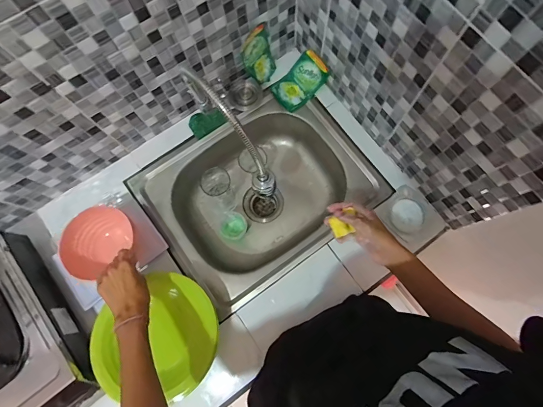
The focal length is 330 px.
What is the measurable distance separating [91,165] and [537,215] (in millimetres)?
917

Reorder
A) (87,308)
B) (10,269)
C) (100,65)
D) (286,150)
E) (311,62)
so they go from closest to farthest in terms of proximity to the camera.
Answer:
1. (100,65)
2. (10,269)
3. (87,308)
4. (311,62)
5. (286,150)

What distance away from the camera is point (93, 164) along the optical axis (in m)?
0.76

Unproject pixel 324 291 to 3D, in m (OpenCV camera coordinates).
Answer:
(0.122, 0.200, 0.749)

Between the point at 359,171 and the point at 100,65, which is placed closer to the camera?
the point at 100,65

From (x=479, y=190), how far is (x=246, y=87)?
21.68 inches

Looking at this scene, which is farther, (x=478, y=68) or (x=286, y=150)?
(x=286, y=150)

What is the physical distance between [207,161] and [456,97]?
2.023 ft

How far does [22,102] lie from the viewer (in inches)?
20.72

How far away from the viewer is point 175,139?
2.618 feet

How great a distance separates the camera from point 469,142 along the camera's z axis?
0.52 meters

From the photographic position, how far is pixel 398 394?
284 millimetres

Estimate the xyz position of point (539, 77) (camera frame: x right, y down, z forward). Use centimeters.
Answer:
(30.6, -14.4, 36.2)

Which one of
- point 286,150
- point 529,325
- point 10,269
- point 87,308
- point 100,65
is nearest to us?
point 529,325

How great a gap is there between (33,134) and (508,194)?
81.0 cm

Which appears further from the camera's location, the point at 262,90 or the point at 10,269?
the point at 262,90

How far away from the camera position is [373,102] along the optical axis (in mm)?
687

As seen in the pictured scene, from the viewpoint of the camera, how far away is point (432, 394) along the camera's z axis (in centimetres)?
26.5

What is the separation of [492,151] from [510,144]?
0.04 metres

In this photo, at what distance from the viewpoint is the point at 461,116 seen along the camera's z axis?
1.634 feet

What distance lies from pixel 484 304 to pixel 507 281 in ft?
0.33

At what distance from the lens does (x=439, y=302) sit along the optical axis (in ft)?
1.68

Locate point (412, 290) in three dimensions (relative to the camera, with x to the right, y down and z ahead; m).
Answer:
(0.234, 0.143, 0.536)
